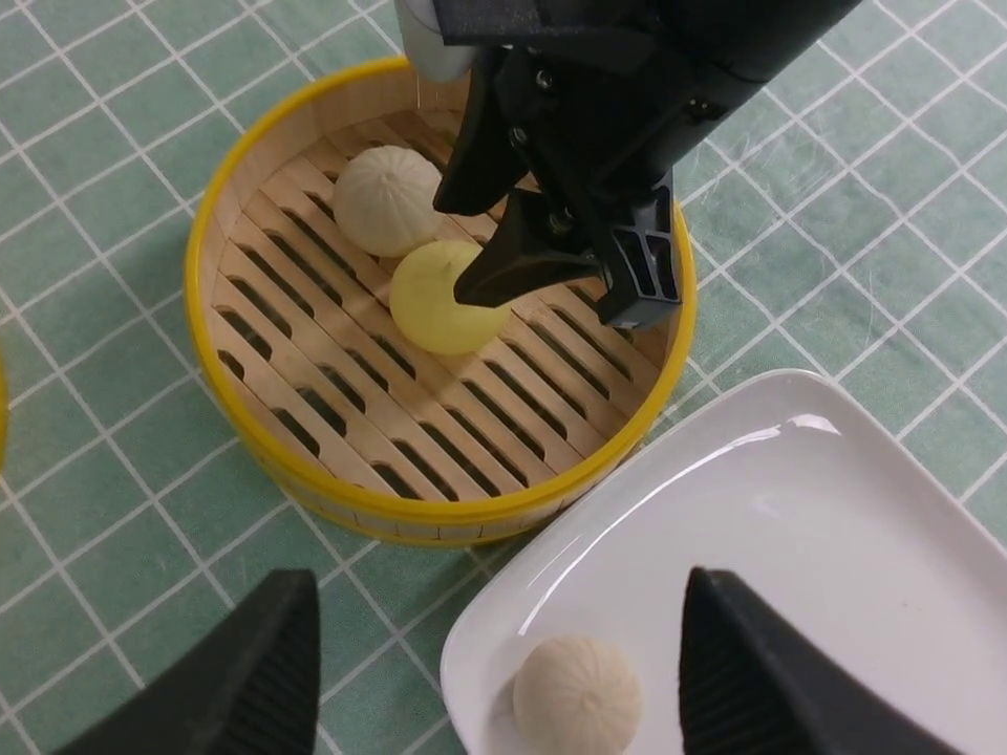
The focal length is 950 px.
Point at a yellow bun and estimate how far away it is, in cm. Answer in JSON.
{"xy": [448, 328], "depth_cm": 39.9}
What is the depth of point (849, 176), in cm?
51.5
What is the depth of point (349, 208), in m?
0.41
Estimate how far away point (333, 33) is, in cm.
52.7
